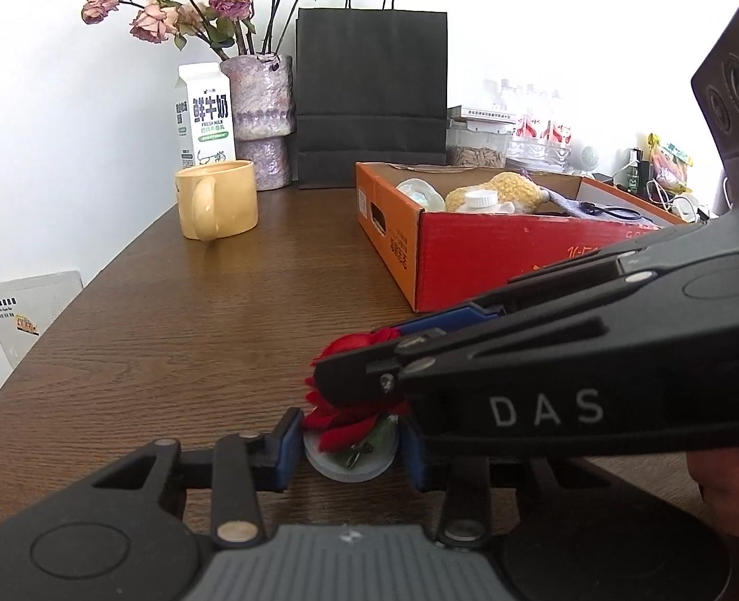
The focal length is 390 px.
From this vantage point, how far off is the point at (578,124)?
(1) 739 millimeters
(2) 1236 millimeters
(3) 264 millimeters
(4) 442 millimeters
1
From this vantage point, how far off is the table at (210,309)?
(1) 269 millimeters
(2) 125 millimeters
1
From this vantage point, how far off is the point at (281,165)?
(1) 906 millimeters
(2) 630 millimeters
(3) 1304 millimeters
2
